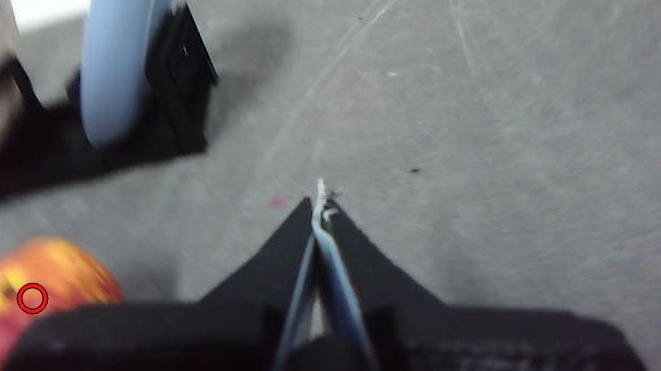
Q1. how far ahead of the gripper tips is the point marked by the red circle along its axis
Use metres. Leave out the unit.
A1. 0.057

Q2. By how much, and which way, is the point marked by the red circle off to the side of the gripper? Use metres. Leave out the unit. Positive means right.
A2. -0.125

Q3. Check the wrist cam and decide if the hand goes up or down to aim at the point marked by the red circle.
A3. down

